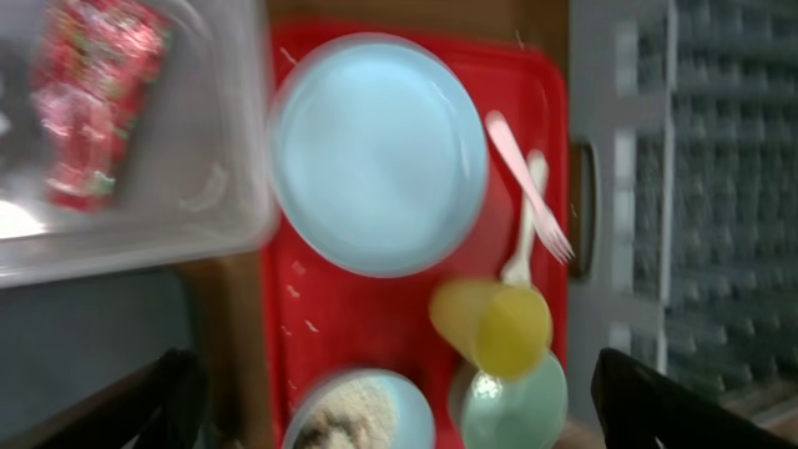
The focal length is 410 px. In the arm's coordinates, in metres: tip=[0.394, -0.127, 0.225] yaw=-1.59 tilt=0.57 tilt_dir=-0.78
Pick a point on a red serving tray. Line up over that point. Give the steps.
Red serving tray: pixel (344, 318)
Going straight down, the gripper lands at: (276, 253)
Offset right in the picture ≈ 0.055 m
Offset up in the picture ≈ -0.057 m
Picture right, in the arm's axes = (cos(yaw), sin(yaw)) = (cos(-1.59), sin(-1.59)) = (-0.019, -1.000)
Picture up, in the arm's axes = (-sin(yaw), cos(yaw)) = (1.000, -0.019)
Move = offset right * picture right + offset up * picture up = 0.055 * (-0.019, -1.000) + (-0.057) * (1.000, -0.019) = (-0.058, -0.054) m
Goal = tip + move = (0.394, -0.127) + (-0.058, -0.054) = (0.336, -0.181) m
Length of the move = sqrt((-0.058)^2 + (-0.054)^2) = 0.079 m
Lined up before moving (within 0.02 m)? 0.079 >= 0.02, so no
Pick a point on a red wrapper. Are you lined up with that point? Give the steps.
Red wrapper: pixel (104, 45)
Going straight down, the gripper lands at: (276, 253)
Offset right in the picture ≈ -0.104 m
Offset up in the picture ≈ 0.133 m
Picture right, in the arm's axes = (cos(yaw), sin(yaw)) = (cos(-1.59), sin(-1.59)) = (-0.019, -1.000)
Picture up, in the arm's axes = (-sin(yaw), cos(yaw)) = (1.000, -0.019)
Move = offset right * picture right + offset up * picture up = -0.104 * (-0.019, -1.000) + 0.133 * (1.000, -0.019) = (0.135, 0.101) m
Goal = tip + move = (0.394, -0.127) + (0.135, 0.101) = (0.529, -0.026) m
Length of the move = sqrt(0.135^2 + 0.101^2) = 0.169 m
Lined up (within 0.02 m)? 0.169 >= 0.02, so no
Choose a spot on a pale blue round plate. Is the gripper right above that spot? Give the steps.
Pale blue round plate: pixel (380, 150)
Going straight down, the gripper lands at: (276, 253)
Offset right in the picture ≈ 0.083 m
Offset up in the picture ≈ 0.083 m
Picture right, in the arm's axes = (cos(yaw), sin(yaw)) = (cos(-1.59), sin(-1.59)) = (-0.019, -1.000)
Picture up, in the arm's axes = (-sin(yaw), cos(yaw)) = (1.000, -0.019)
Move = offset right * picture right + offset up * picture up = 0.083 * (-0.019, -1.000) + 0.083 * (1.000, -0.019) = (0.081, -0.085) m
Goal = tip + move = (0.394, -0.127) + (0.081, -0.085) = (0.475, -0.212) m
Length of the move = sqrt(0.081^2 + (-0.085)^2) = 0.117 m
Lined up (within 0.02 m)? 0.117 >= 0.02, so no
